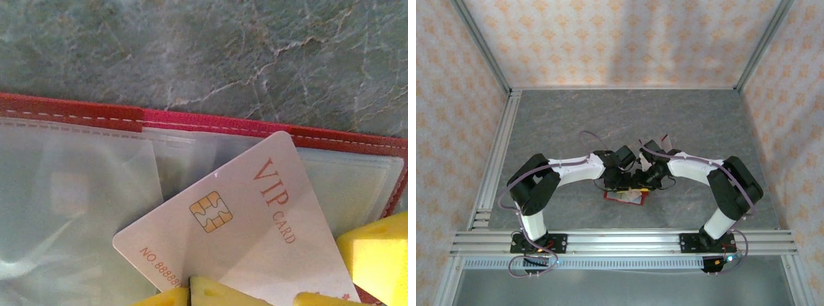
Operator: How far am I from the card holder at (45, 110), measured at the fingertips, in millimetres? Roughly is fine. Tell me briefly.
Robot: I estimate 66 mm.
